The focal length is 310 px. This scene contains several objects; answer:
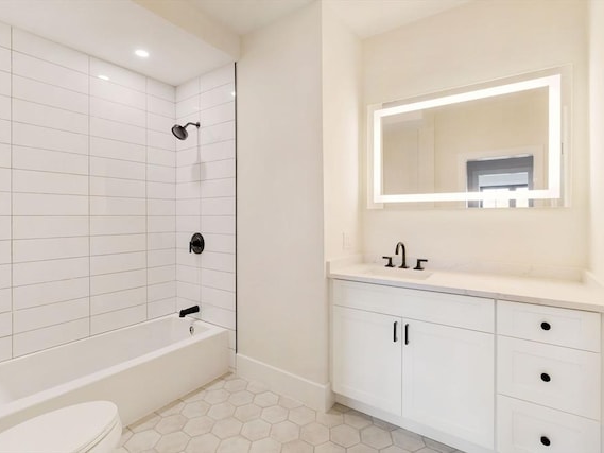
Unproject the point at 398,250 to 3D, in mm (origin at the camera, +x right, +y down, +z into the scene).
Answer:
(712, 180, 2325)

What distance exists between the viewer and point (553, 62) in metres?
1.84

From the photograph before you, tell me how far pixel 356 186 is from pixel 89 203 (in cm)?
208

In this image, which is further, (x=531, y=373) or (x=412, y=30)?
(x=412, y=30)

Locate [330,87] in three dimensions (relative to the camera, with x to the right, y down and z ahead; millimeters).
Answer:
(195, -950, 2147)

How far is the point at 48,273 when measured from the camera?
2.20 m

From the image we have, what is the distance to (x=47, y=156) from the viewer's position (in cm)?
219

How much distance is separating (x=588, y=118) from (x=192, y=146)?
2825 millimetres

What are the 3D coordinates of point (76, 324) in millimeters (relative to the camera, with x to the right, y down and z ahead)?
(-1695, 735, 2341)

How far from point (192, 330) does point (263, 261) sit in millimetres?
995

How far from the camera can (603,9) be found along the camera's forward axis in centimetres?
136

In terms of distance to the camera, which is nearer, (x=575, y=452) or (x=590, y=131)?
(x=575, y=452)

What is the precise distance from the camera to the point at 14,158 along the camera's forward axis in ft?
6.68

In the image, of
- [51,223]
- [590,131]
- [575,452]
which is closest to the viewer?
[575,452]

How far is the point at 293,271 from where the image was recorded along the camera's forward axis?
2218 millimetres

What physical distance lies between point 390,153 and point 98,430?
2304mm

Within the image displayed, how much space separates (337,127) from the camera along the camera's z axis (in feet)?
7.26

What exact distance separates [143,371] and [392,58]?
110 inches

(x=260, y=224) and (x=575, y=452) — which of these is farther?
(x=260, y=224)

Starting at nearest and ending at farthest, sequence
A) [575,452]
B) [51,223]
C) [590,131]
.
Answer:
[575,452] < [590,131] < [51,223]

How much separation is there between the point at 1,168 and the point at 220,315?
1807mm

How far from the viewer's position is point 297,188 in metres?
2.18

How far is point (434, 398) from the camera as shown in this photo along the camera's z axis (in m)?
1.71
